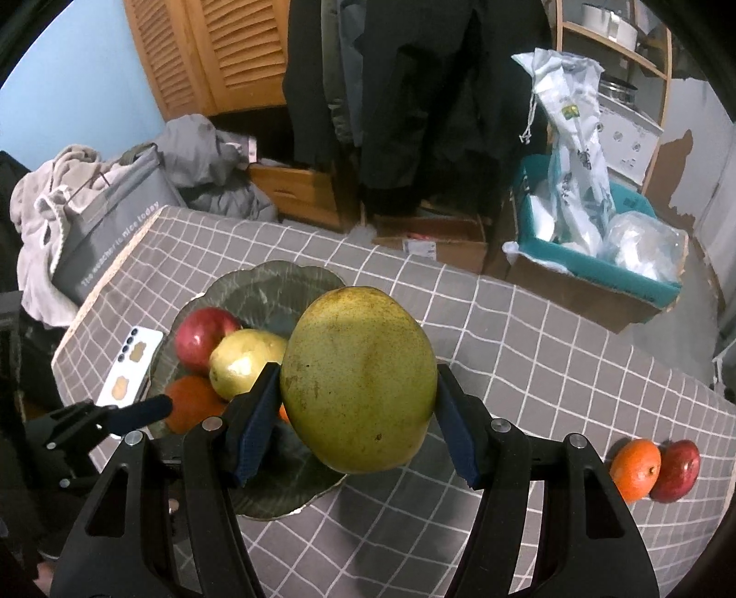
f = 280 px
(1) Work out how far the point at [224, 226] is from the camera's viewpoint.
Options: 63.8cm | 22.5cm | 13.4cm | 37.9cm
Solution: 37.9cm
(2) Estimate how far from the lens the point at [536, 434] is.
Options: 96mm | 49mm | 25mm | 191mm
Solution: 191mm
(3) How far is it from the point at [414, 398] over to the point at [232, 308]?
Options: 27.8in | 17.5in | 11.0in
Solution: 11.0in
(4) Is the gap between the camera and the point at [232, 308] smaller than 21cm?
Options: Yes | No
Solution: No
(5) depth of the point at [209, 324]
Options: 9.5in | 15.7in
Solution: 9.5in
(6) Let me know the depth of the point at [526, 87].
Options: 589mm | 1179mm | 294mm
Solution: 294mm
